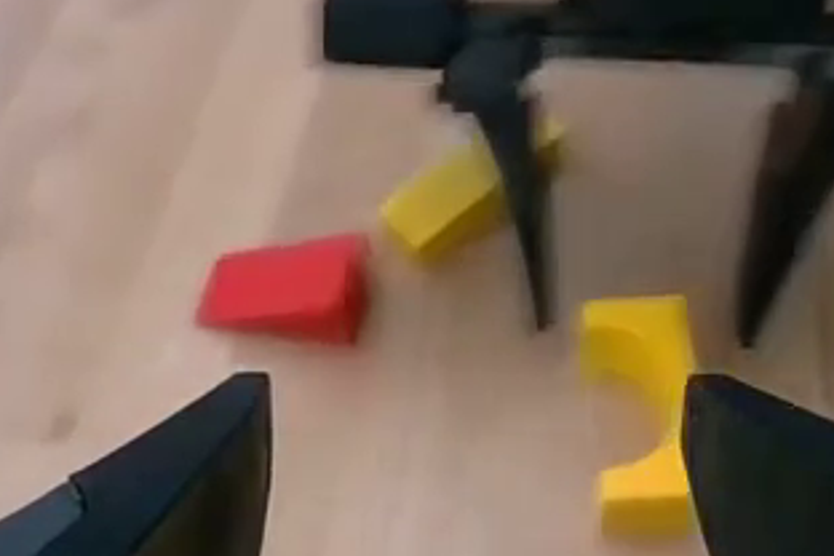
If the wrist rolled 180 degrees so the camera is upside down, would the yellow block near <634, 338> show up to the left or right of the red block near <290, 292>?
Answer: Left.
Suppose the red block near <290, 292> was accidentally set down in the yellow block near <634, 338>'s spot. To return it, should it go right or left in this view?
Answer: Left.
